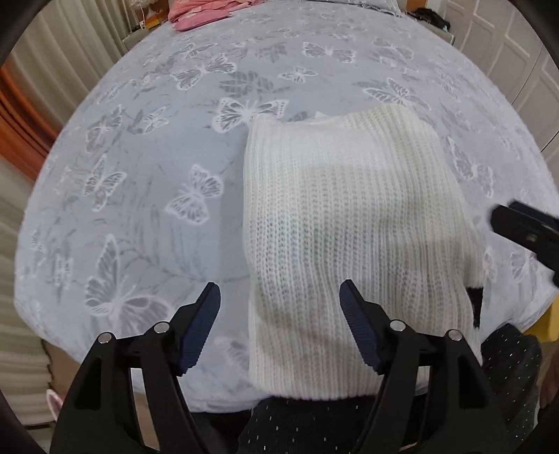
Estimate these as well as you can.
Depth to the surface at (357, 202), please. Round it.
approximately 15 centimeters
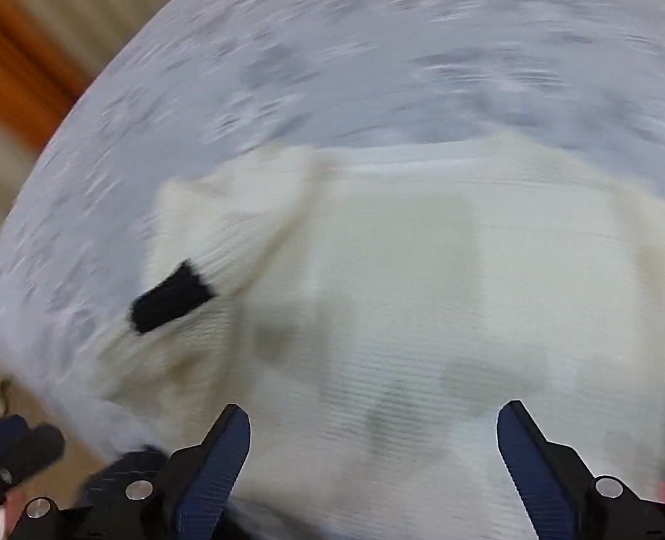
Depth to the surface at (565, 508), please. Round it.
approximately 6 centimeters
